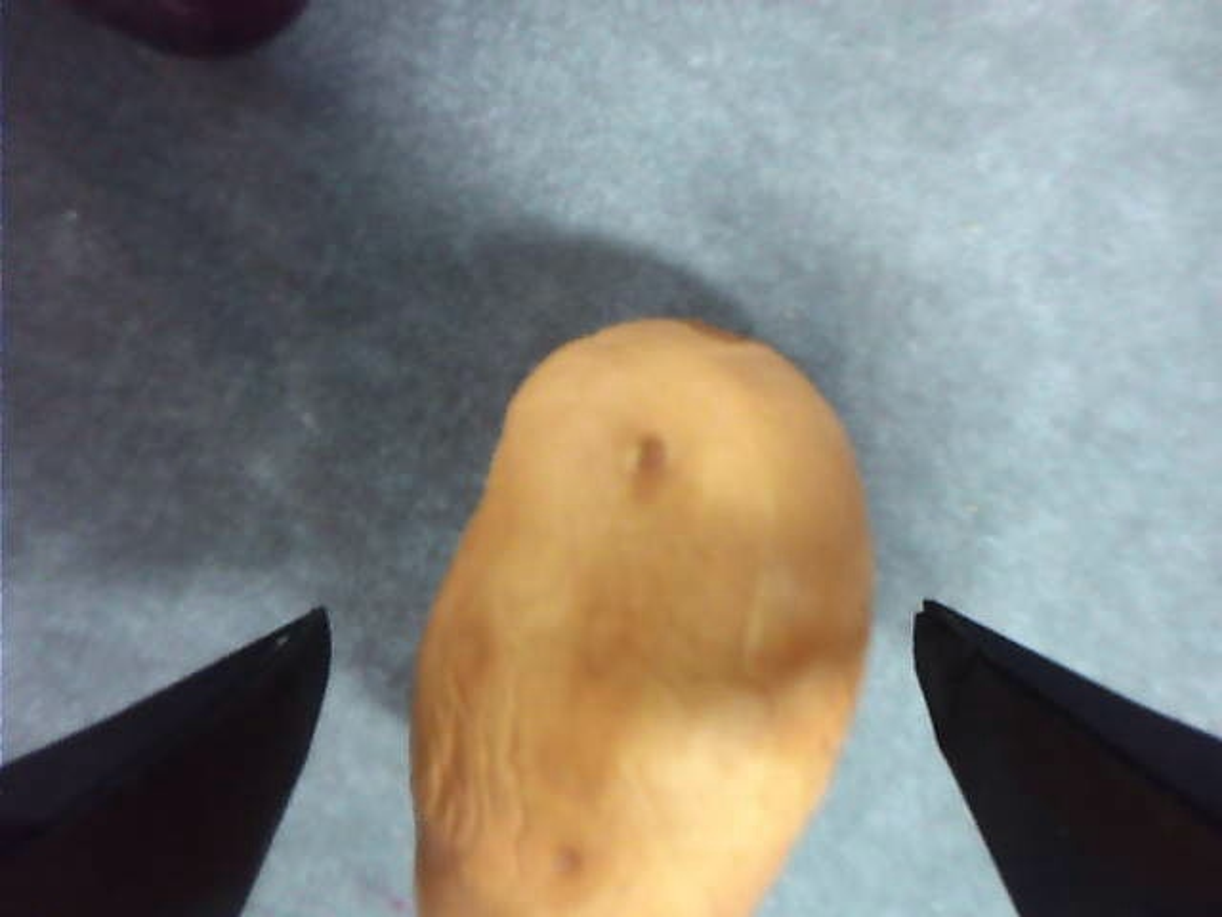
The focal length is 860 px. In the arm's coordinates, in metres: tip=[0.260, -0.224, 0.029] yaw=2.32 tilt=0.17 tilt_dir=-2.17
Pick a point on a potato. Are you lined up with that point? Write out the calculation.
Potato: at (650, 612)
Going straight down, the gripper lands at: (624, 635)
Offset right in the image ≈ 0.004 m
Offset up in the image ≈ 0.016 m
Image right, in the arm's axes = (cos(yaw), sin(yaw)) = (cos(2.32), sin(2.32)) = (-0.681, 0.732)
Image up, in the arm's axes = (-sin(yaw), cos(yaw)) = (-0.732, -0.681)
Move = offset right · image right + offset up · image up = 0.004 · (-0.681, 0.732) + 0.016 · (-0.732, -0.681) = (-0.014, -0.008) m
Target = tip + move = (0.260, -0.224) + (-0.014, -0.008) = (0.246, -0.232) m
Length of the move = √((-0.014)² + (-0.008)²) = 0.016 m
Lined up (within 0.02 m)? 0.016 < 0.02, so yes
